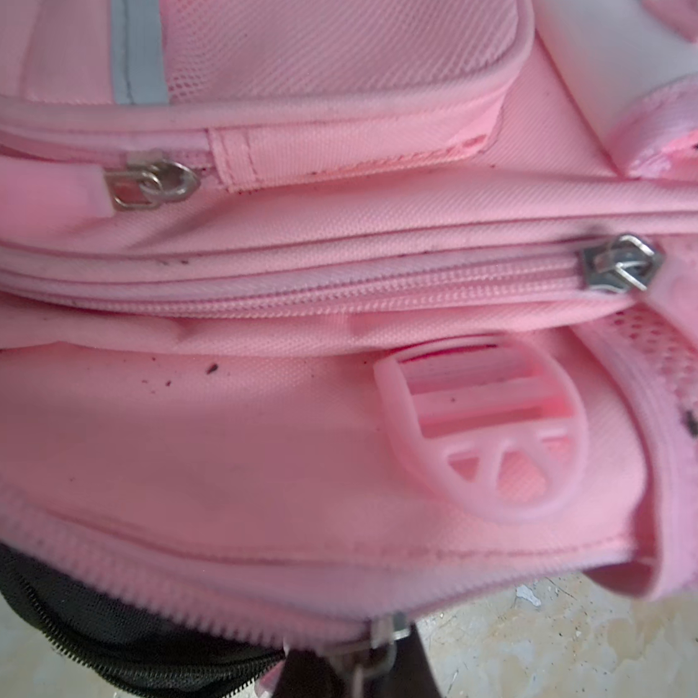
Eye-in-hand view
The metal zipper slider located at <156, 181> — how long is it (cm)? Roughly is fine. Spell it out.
two centimetres
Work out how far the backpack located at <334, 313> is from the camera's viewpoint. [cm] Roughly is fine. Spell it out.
ten centimetres
